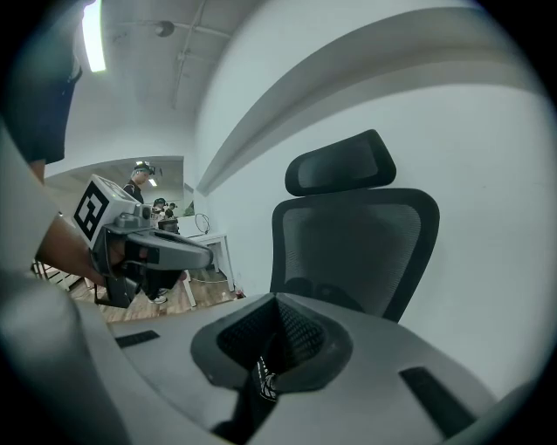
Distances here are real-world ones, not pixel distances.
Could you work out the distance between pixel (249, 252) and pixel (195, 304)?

97.7 cm.

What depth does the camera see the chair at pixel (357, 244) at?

31.0 cm.

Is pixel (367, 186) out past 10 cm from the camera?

Yes.

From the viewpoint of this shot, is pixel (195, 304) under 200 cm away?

Yes.

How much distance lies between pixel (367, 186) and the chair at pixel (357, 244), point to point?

15.6 cm.

